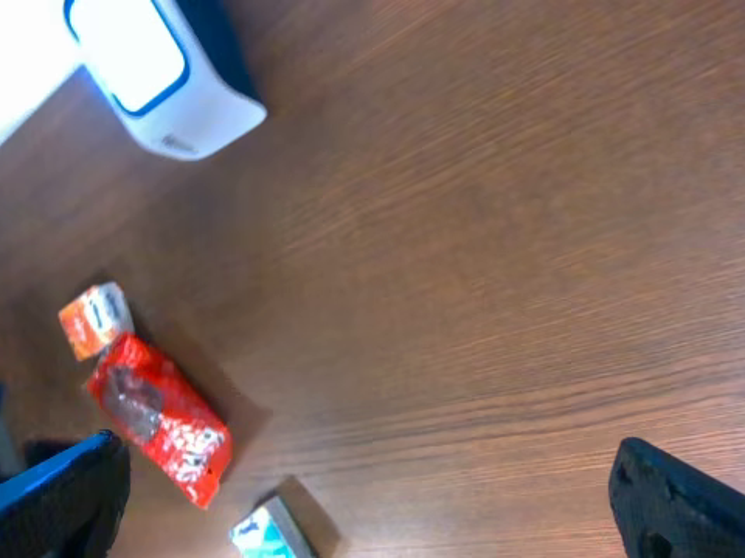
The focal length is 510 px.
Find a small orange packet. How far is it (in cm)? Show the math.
Location: (95, 315)
Opposite edges: (85, 292), (108, 346)
Apparent size = √((108 − 85)² + (346 − 292)²) = 59 px
True size ≈ 5.6 cm
Distance = focal length × true size / apparent size = 510 × 5.6 / 59 = 48.4 cm
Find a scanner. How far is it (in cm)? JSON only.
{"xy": [163, 64], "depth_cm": 33.0}
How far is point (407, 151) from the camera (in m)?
0.336
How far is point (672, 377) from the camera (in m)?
0.285
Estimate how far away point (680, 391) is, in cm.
28.4
